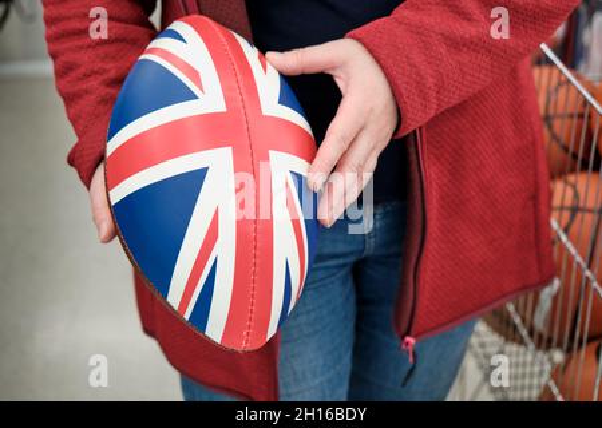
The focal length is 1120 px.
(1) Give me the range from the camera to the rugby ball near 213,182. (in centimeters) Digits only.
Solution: 86.2
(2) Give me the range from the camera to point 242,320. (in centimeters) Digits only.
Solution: 90.0
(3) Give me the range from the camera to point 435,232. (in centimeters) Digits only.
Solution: 108.0
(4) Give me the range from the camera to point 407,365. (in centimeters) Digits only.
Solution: 123.4
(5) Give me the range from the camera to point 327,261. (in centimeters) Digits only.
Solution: 109.8
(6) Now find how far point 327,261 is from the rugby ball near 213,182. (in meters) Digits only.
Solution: 0.263
